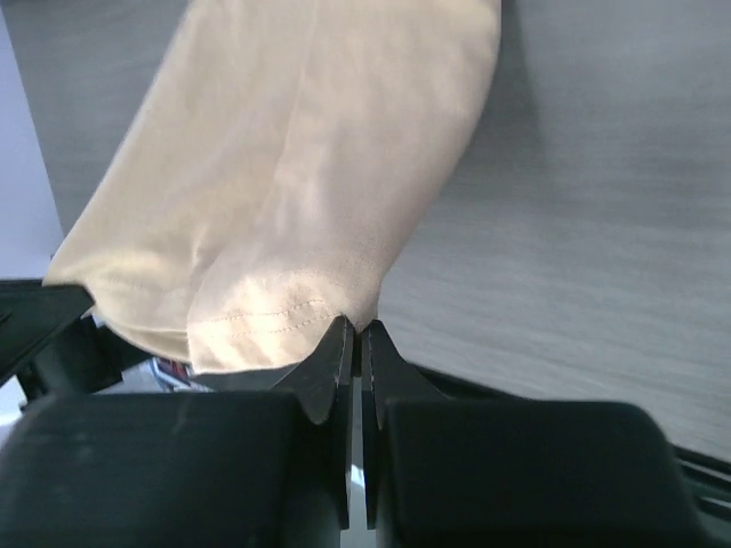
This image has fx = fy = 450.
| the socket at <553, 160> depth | no socket visible |
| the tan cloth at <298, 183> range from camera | 22 cm |
